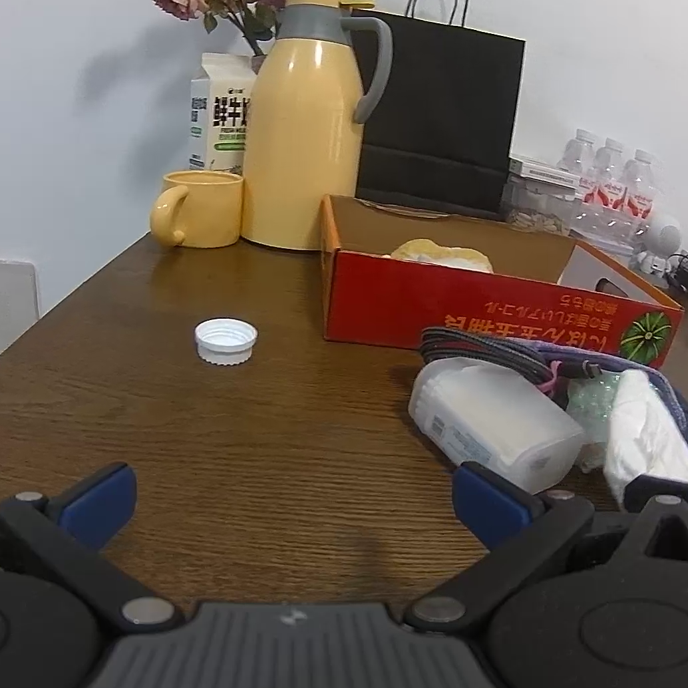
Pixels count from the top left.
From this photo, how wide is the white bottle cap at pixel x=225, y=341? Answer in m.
About 0.041 metres.
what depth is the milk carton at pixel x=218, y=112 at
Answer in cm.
About 57.9 centimetres.
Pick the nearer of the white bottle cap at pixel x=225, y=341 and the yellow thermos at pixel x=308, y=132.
The white bottle cap.
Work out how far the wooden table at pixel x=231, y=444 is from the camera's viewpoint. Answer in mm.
About 257 millimetres.
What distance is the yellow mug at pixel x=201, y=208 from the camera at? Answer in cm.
About 52.7 centimetres.
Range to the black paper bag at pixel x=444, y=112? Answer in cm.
About 61.7 centimetres.
